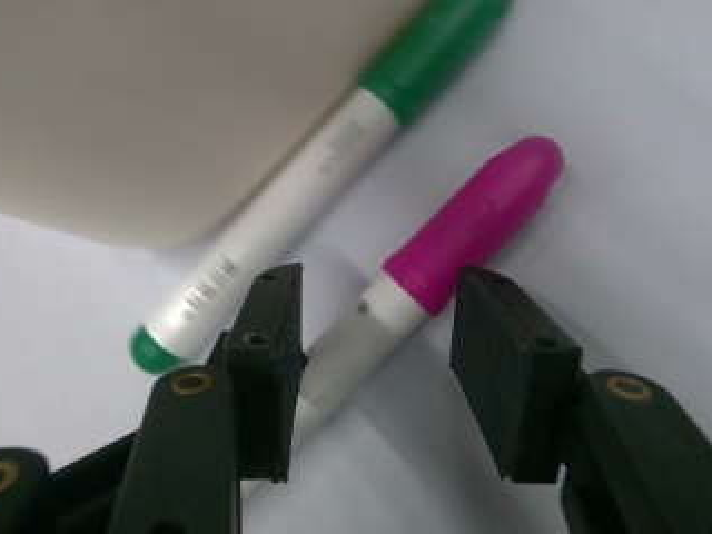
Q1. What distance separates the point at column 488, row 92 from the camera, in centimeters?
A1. 12.8 centimeters

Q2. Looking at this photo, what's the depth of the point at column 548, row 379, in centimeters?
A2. 6.9 centimeters

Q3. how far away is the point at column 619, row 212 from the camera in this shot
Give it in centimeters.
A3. 11.6 centimeters

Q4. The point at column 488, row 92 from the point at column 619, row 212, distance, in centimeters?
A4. 4.4 centimeters

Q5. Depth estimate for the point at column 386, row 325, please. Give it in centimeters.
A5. 11.0 centimeters

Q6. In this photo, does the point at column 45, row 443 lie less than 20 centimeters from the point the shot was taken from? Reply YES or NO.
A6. YES

